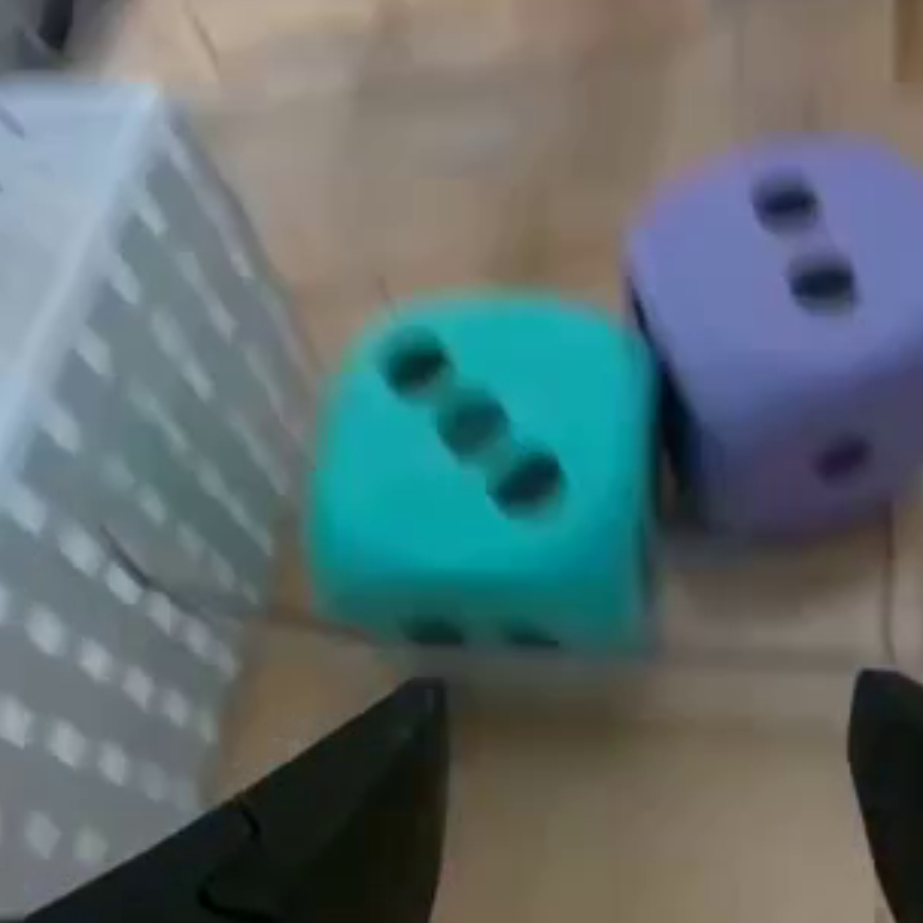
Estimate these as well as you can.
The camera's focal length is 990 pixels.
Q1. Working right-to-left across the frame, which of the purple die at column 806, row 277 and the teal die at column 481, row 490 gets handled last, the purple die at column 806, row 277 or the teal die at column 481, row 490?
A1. The teal die.

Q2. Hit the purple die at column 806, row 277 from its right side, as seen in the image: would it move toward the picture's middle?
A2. Yes.

